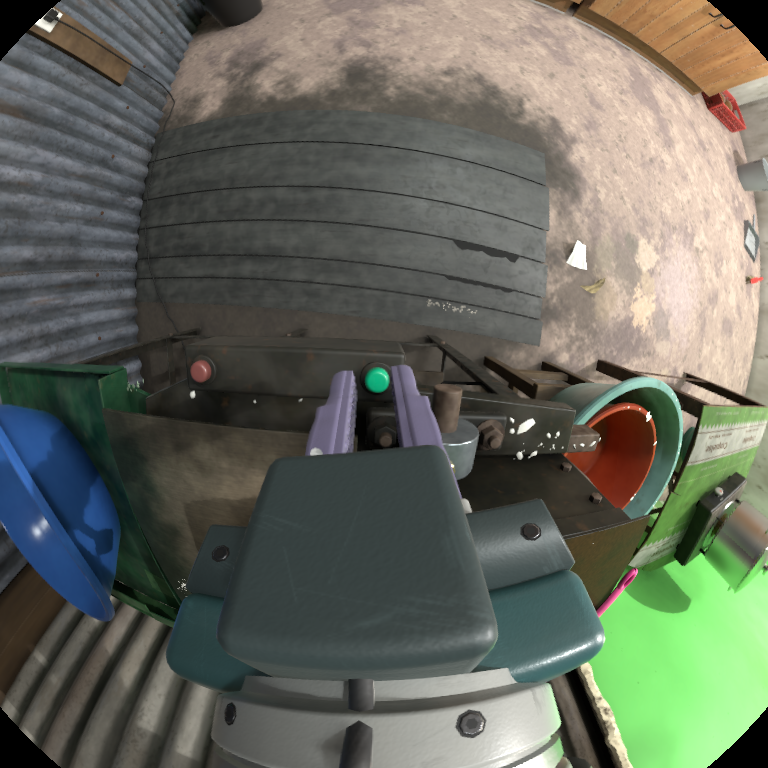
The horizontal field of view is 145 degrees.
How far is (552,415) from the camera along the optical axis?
0.234m

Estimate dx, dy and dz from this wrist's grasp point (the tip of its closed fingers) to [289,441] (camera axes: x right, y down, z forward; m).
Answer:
(-0.060, 0.041, 0.033)

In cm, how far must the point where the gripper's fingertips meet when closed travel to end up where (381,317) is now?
78.2

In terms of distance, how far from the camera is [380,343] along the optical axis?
24.8cm

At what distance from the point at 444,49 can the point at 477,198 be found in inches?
27.77

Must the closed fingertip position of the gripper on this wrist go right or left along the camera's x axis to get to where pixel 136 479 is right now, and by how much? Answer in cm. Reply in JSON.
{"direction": "left", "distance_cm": 23.3}

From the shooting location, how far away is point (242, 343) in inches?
8.68

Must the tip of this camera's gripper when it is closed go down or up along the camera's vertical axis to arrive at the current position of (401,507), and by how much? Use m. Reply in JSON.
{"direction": "down", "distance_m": 0.018}

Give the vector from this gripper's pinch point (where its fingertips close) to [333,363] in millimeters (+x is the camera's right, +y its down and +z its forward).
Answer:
(-30, -13, 46)

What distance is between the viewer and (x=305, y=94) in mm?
685

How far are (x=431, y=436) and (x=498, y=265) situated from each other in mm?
942

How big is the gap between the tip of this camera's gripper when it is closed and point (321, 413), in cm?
5.0

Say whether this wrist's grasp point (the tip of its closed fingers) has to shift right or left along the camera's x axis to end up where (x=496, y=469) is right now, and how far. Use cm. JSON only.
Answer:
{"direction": "right", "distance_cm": 10.1}

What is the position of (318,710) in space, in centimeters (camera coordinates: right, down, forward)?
(-0.8, 3.8, 2.0)

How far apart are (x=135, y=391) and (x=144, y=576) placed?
1.221ft

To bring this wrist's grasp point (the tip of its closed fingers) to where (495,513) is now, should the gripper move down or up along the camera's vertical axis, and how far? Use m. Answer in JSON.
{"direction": "down", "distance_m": 0.030}

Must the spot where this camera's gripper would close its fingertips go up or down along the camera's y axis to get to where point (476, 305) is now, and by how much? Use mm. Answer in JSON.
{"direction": "up", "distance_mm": 251}

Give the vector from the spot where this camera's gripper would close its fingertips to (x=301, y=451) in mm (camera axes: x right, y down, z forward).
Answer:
(-52, 49, 35)

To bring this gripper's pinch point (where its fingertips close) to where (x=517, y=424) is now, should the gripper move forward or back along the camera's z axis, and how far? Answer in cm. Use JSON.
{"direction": "forward", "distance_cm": 6.6}

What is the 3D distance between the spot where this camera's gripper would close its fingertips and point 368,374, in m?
0.039
